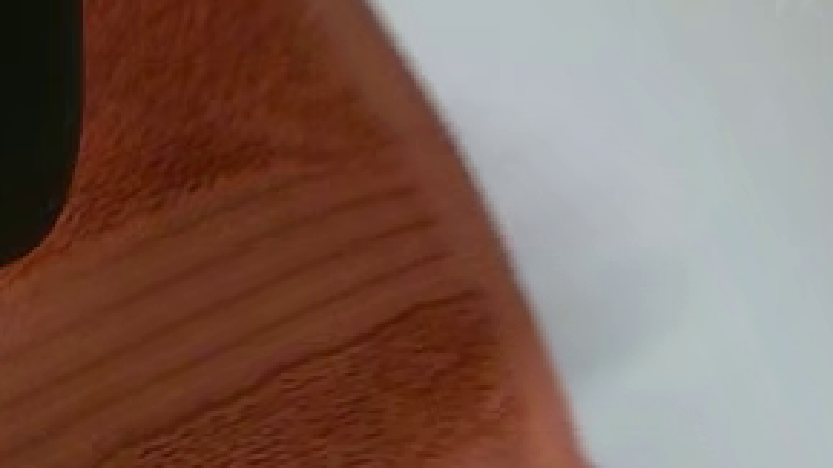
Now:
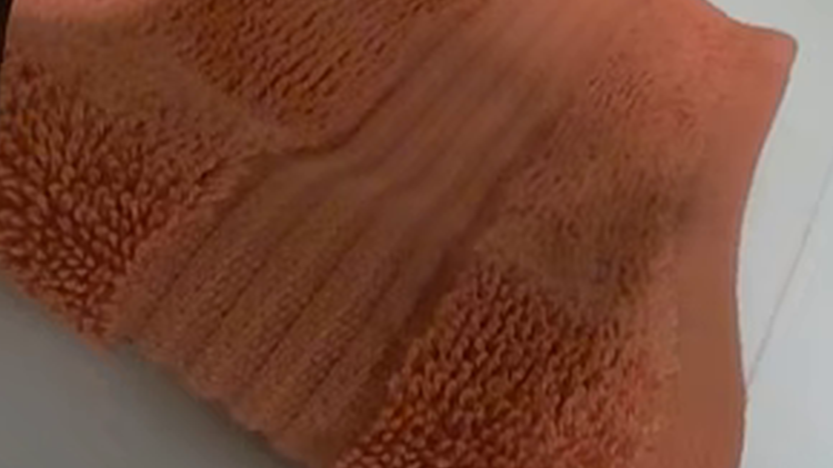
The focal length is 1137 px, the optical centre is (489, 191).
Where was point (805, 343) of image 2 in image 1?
out of view
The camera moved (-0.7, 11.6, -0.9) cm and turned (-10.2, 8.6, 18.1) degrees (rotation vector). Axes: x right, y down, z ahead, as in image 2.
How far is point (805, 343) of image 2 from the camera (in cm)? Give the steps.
Match in image 1: out of view, so can't triangulate
Depth ~ 25.5 cm
